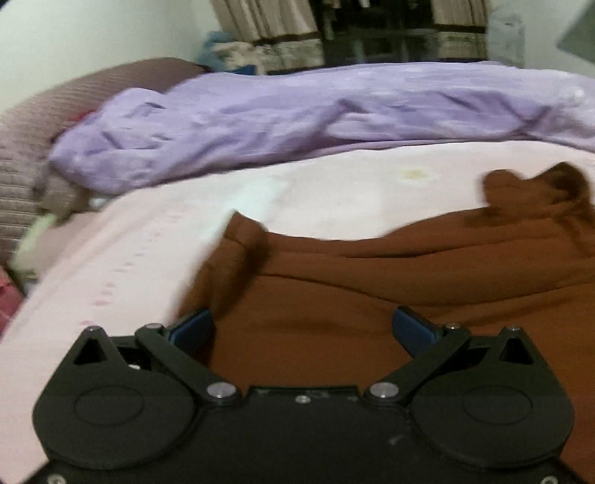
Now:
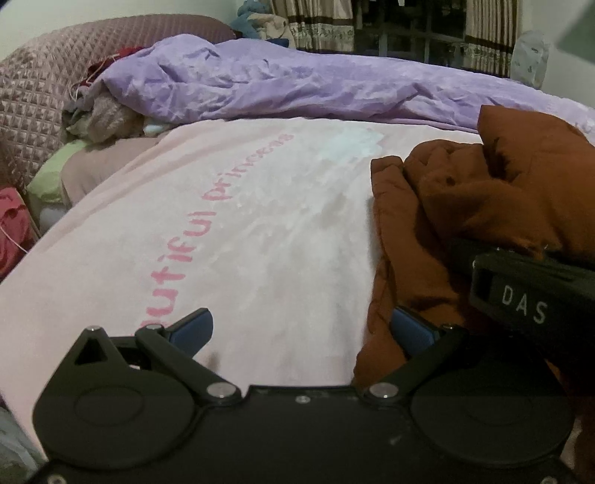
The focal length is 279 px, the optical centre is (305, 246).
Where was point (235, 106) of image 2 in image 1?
[156, 172]
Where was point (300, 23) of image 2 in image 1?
[265, 46]
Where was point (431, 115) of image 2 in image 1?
[362, 135]
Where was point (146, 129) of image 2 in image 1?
[92, 203]
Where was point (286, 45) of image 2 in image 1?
[254, 71]
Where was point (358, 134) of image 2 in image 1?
[260, 188]
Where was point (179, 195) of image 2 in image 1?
[84, 297]
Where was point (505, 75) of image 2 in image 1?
[484, 57]
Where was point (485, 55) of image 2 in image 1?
[459, 41]
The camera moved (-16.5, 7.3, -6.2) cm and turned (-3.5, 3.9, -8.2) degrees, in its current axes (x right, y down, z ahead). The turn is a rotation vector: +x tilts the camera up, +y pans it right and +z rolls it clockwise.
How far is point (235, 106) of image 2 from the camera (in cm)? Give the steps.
Match in image 1: (156, 172)
Lens distortion: too large to triangulate
Estimated depth ~ 54.4 cm
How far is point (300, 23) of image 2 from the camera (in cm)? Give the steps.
Match in image 1: (265, 46)
Lens distortion: too large to triangulate
Estimated depth ~ 171.5 cm
